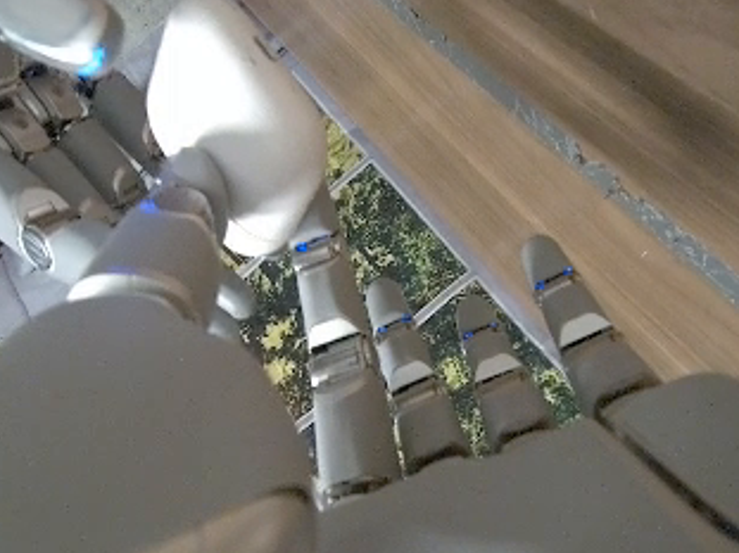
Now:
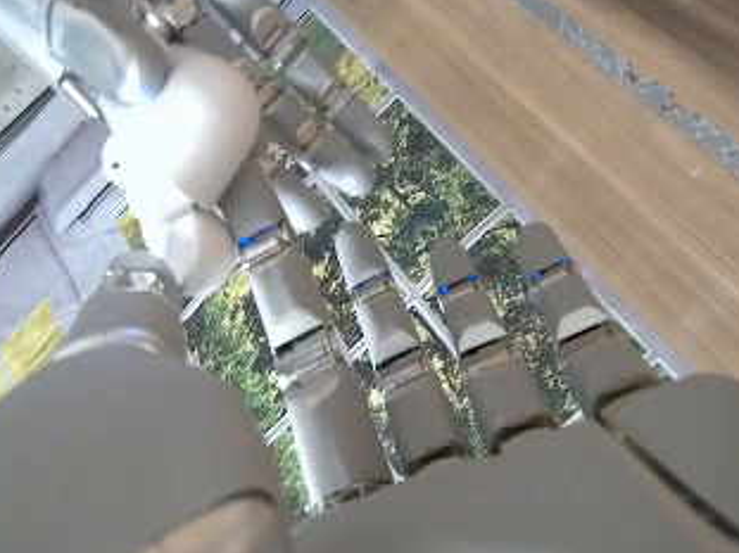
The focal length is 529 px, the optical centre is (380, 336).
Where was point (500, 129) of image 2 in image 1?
[465, 199]
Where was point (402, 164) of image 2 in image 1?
[372, 227]
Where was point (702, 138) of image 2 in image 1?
[648, 223]
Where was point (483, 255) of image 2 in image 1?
[443, 322]
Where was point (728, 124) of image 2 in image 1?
[671, 211]
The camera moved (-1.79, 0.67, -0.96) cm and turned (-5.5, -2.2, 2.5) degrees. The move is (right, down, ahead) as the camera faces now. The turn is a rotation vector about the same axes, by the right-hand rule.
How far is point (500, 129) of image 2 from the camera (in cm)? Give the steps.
In image 1: (465, 199)
Lens distortion: small, but non-square pixels can throw off triangulation
Depth by eye ≈ 46.0 cm
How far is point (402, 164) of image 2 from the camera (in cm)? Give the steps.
In image 1: (372, 227)
Lens distortion: small, but non-square pixels can throw off triangulation
Depth by eye ≈ 61.1 cm
